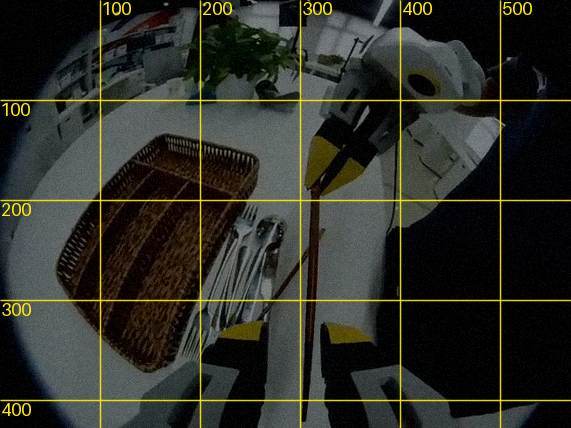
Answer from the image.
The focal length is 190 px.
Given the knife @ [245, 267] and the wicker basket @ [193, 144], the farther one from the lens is the wicker basket.
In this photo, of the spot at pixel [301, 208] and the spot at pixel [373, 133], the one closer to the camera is the spot at pixel [373, 133].
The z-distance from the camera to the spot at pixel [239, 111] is 492mm.
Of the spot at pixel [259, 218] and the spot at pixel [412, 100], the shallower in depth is the spot at pixel [412, 100].
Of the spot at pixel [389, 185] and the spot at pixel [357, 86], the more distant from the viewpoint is the spot at pixel [389, 185].
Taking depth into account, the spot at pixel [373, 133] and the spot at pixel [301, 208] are 203mm apart.
